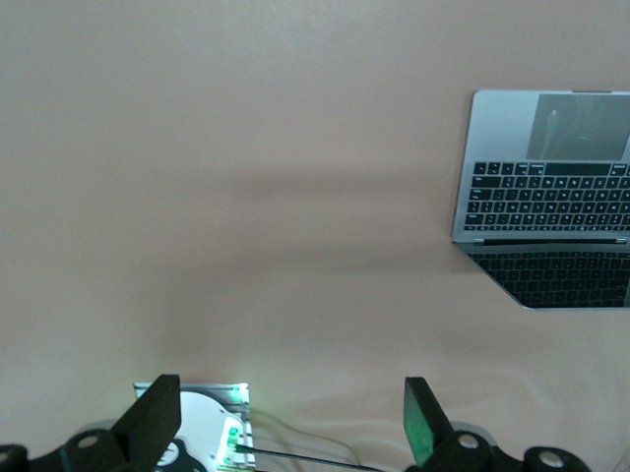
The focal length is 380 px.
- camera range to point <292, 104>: 0.479 m
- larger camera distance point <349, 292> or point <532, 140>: point <349, 292>
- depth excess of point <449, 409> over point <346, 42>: 0.241 m
